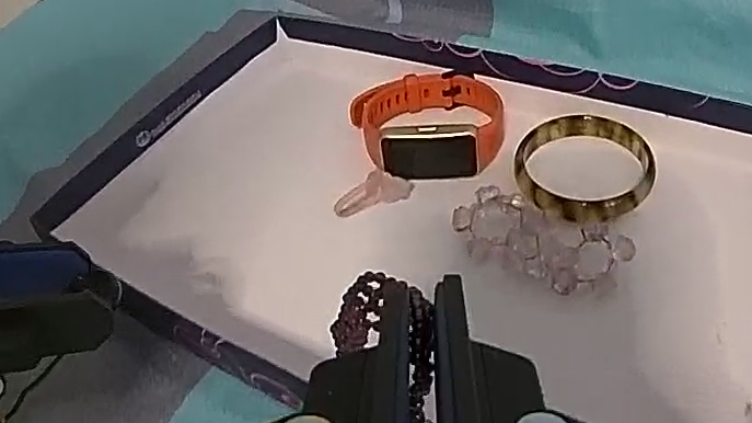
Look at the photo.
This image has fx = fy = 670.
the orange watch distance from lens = 287 mm
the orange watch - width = 62 mm
